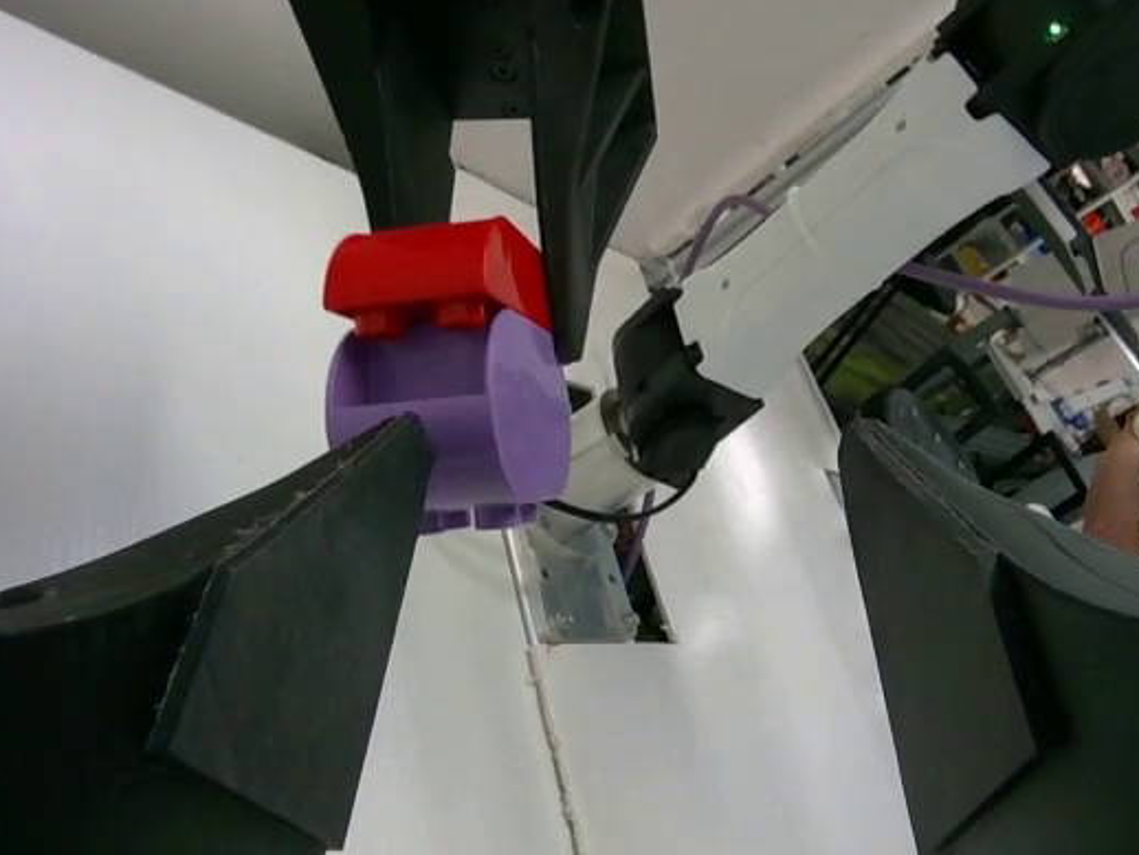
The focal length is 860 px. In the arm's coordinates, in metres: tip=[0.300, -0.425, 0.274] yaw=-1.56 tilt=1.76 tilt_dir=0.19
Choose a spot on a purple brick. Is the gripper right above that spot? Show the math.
Purple brick: pixel (445, 427)
Where the gripper would land: below the image
Offset right in the image ≈ -0.023 m
Offset up in the image ≈ 0.005 m
Image right, in the arm's axes = (cos(yaw), sin(yaw)) = (cos(-1.56), sin(-1.56)) = (0.011, -1.000)
Image up, in the arm's axes = (-sin(yaw), cos(yaw)) = (1.000, 0.011)
Move = offset right × image right + offset up × image up = -0.023 × (0.011, -1.000) + 0.005 × (1.000, 0.011) = (0.005, 0.023) m
New position = tip + move = (0.300, -0.425) + (0.005, 0.023) = (0.305, -0.402) m
Length of the move = √(0.005² + 0.023²) = 0.024 m
Lined up (within 0.02 m)? 0.024 ≥ 0.02, so no
